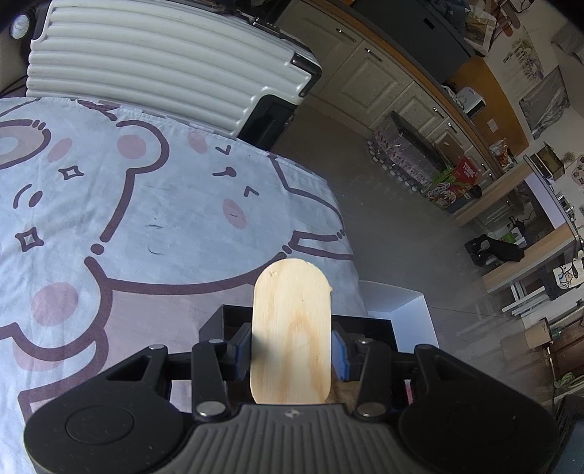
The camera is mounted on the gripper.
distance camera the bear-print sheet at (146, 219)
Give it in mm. 267 millimeters.
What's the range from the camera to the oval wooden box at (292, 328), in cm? 13.8 centimeters.
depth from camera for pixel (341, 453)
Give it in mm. 47 millimeters.
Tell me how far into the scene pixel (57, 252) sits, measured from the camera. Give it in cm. 19.2 centimeters.
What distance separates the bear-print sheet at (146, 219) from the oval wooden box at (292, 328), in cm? 22.1 centimeters.
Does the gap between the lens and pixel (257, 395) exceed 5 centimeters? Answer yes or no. Yes.
